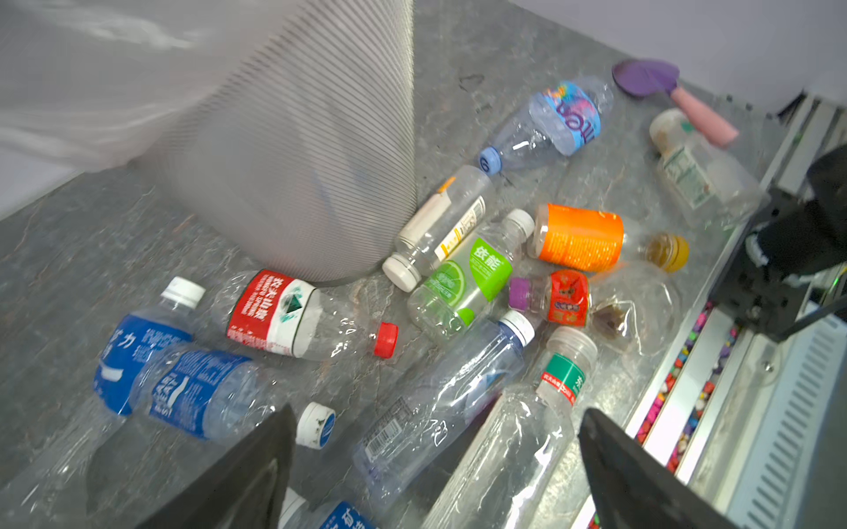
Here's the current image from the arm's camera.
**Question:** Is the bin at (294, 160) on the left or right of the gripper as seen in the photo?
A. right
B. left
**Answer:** B.

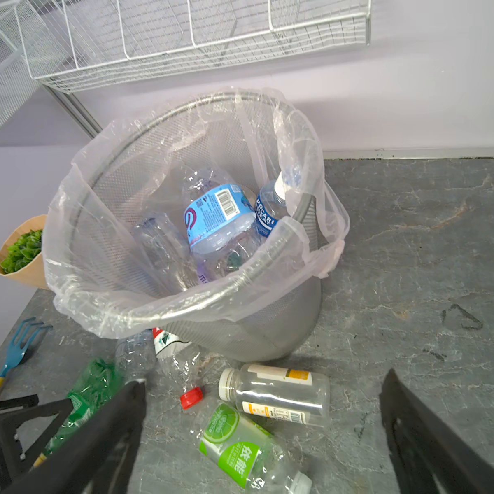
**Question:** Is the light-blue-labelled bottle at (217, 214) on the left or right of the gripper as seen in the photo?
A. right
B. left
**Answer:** B.

